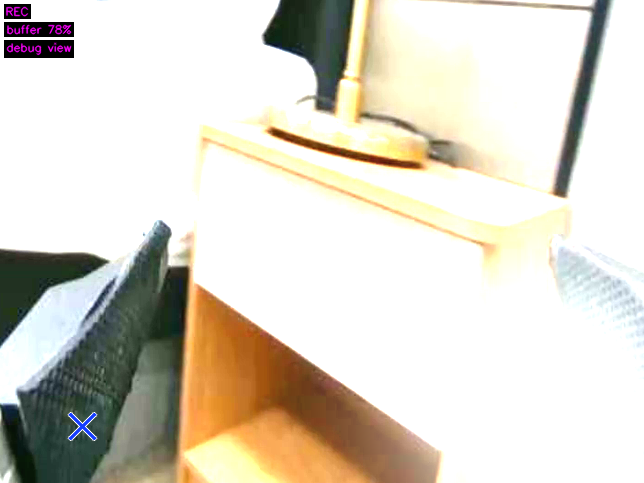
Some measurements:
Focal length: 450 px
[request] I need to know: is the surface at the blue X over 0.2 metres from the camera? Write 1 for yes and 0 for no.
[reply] 0
